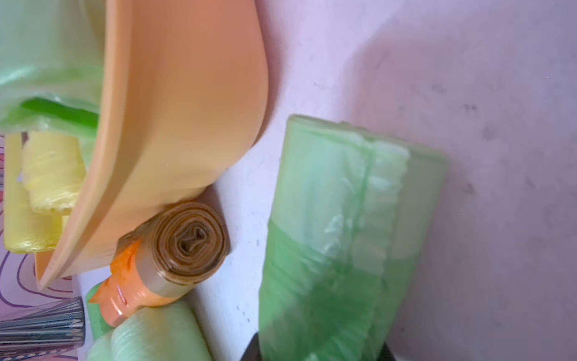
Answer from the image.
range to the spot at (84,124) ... 4.9 inches
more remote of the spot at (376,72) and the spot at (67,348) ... The spot at (67,348)
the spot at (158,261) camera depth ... 6.0 inches
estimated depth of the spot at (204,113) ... 4.4 inches
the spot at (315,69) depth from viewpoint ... 4.7 inches
